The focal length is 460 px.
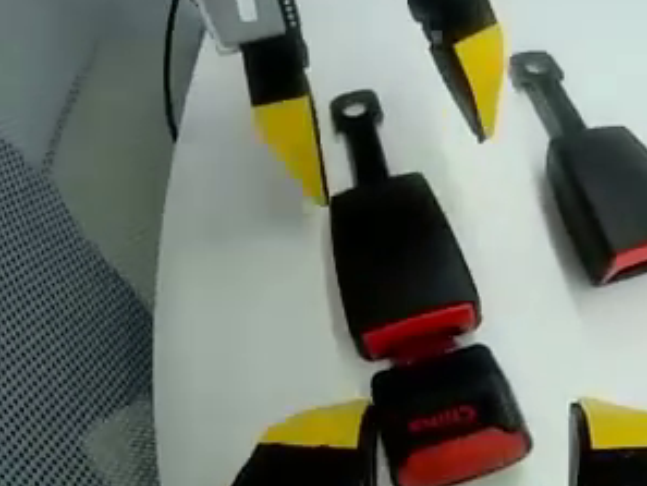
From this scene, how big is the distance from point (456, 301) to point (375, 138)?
0.12 metres

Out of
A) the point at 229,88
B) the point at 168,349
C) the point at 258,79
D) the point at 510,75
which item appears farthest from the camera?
the point at 229,88

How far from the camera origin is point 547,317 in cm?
18.6

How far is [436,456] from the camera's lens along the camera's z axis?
5.67 inches

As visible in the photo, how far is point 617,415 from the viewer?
0.289ft

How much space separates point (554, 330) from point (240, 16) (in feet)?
0.59

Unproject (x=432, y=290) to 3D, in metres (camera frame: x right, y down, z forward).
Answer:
(0.041, 0.018, 0.171)

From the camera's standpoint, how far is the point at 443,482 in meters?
0.15

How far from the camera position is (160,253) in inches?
10.02

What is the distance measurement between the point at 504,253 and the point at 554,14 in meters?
0.23

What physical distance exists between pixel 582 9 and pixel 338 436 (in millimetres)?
369

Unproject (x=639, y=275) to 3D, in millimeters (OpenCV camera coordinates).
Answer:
(146, 18, 180)

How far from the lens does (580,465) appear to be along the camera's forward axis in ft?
0.26

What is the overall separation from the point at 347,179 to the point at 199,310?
0.10 metres

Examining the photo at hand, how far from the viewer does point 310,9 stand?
358mm

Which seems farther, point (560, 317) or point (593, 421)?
point (560, 317)

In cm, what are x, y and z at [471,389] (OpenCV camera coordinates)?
(5.0, 5.2, 15.2)

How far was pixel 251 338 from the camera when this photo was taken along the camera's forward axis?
0.22 m

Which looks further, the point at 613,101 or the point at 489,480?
the point at 613,101

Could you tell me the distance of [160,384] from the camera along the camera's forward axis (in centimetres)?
21.3

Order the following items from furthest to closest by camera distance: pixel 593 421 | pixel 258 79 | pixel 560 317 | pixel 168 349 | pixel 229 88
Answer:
pixel 229 88
pixel 168 349
pixel 560 317
pixel 258 79
pixel 593 421

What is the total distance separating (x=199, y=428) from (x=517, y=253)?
0.17m

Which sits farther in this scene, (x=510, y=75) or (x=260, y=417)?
(x=510, y=75)
